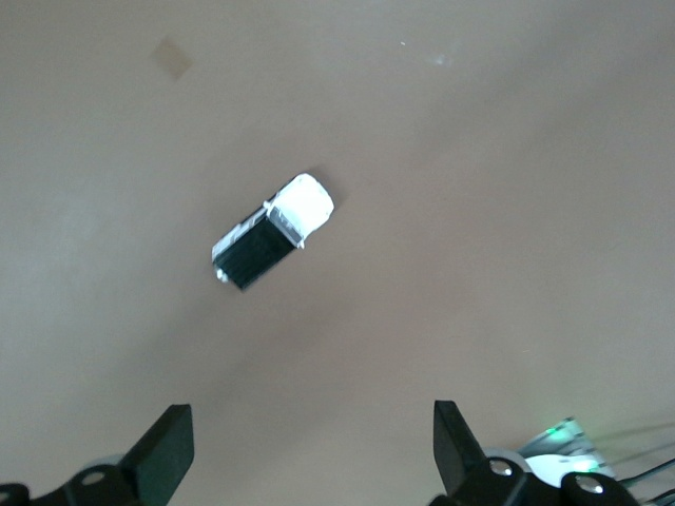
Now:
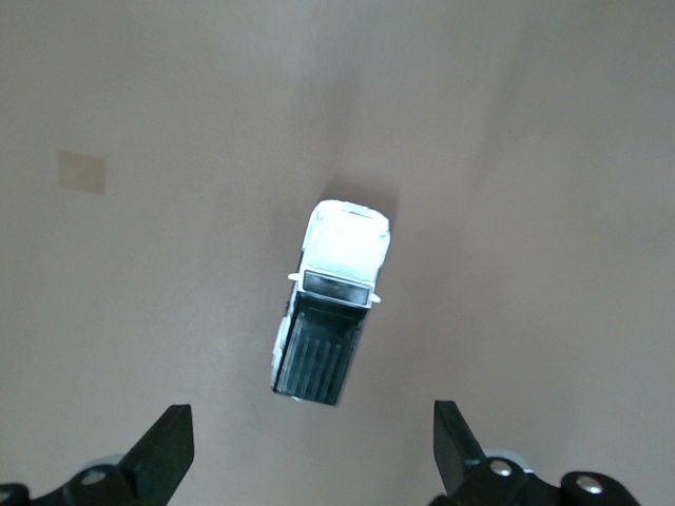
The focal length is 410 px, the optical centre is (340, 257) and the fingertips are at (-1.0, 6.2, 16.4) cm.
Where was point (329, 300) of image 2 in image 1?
[279, 230]
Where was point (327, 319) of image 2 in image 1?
[271, 239]
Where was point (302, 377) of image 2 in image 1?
[235, 263]
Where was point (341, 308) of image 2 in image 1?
[282, 238]
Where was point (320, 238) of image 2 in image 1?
[292, 193]
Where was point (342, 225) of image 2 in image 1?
[308, 192]
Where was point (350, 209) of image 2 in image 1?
[319, 187]
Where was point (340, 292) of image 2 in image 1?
[288, 228]
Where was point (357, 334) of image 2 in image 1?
[282, 257]
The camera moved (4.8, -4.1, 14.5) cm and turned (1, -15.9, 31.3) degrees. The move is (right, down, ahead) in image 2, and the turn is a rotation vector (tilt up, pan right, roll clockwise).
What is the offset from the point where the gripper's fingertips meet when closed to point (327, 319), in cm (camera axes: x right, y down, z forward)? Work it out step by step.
Same point in image 1: (271, 239)
Lens distortion: small
Without the rotation = (271, 239) rotated by (-1, 15.9, -31.3) degrees = (383, 254)
Parallax in y = 254 - 319 = -65 px
Pixels from centre = 254 - 257 = -3 px
Depth = (focal length × move down - pixels from centre × move ahead) / parallax = (410 × (-4.1) - (-3) × 14.5) / (-65) = (-1681 - (-43.5)) / (-65) = -1637.5 / (-65) = 25.2 cm
Right of the camera = (x - centre x) × depth / focal length = (327 - 340) × 25.2 / 410 = -0.8 cm
Down from the camera = (y - centre y) × depth / focal length = (319 - 257) × 25.2 / 410 = 3.8 cm
Offset = (right, down, depth) - fingertips = (-0.8, 3.8, 25.2) - (-1.0, 6.2, 16.4) = (0.2, -2.4, 8.8) cm
Between the fingers? no
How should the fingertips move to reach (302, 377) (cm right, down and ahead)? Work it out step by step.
Same point in image 1: (235, 263)
Lens distortion: small
Without the rotation = (235, 263) rotated by (-1, 15.9, -31.3) degrees = (365, 292)
Parallax in y = 292 - 377 = -85 px
Pixels from centre = 292 - 257 = 35 px
Depth = (focal length × move down - pixels from centre × move ahead) / parallax = (410 × (-4.1) - 35 × 14.5) / (-85) = (-1681 - 507.5) / (-85) = -2188.5 / (-85) = 25.7 cm
Right of the camera = (x - centre x) × depth / focal length = (302 - 340) × 25.7 / 410 = -2.4 cm
Down from the camera = (y - centre y) × depth / focal length = (377 - 257) × 25.7 / 410 = 7.5 cm
Offset = (right, down, depth) - fingertips = (-2.4, 7.5, 25.7) - (-1.0, 6.2, 16.4) = (-1.4, 1.3, 9.3) cm
Between the fingers? no
